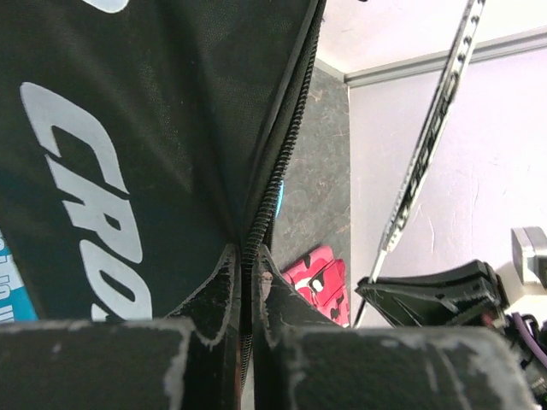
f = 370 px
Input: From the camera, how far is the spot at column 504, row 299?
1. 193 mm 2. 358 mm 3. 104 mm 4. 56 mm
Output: 2
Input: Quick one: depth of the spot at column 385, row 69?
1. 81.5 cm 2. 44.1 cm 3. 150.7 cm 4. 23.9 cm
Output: 1
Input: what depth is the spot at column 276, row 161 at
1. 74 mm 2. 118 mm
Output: 2
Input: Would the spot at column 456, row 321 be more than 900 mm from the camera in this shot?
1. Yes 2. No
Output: 2
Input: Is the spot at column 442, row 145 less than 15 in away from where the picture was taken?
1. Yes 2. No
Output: 2
